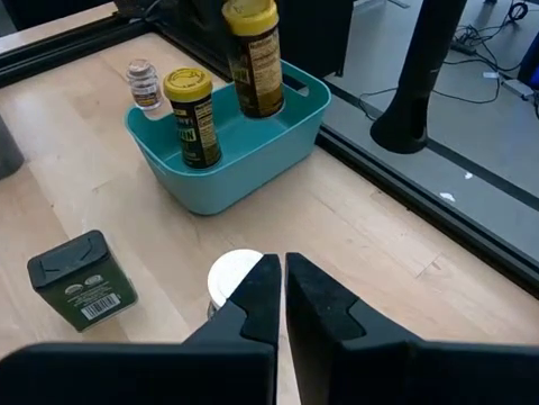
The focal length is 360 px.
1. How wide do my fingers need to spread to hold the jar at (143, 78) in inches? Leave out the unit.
1.4
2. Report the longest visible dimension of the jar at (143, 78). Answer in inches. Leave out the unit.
2.7
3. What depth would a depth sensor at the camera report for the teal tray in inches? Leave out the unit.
13.8
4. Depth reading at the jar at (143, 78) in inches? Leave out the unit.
19.3
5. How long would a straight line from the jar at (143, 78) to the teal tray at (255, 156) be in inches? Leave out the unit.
9.4
